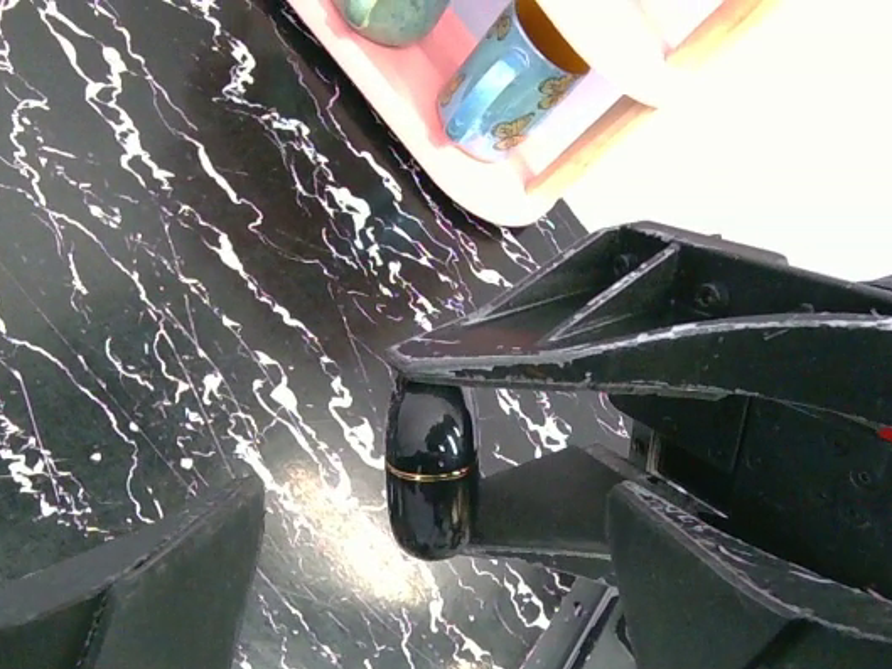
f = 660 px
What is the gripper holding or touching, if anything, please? A glossy black capsule-shaped object with a gold band
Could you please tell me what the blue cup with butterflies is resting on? A pink rack or tray
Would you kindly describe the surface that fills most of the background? Black marble-patterned surface with white veins
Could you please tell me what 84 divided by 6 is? 14
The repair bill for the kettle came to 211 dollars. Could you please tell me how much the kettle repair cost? 211 dollars
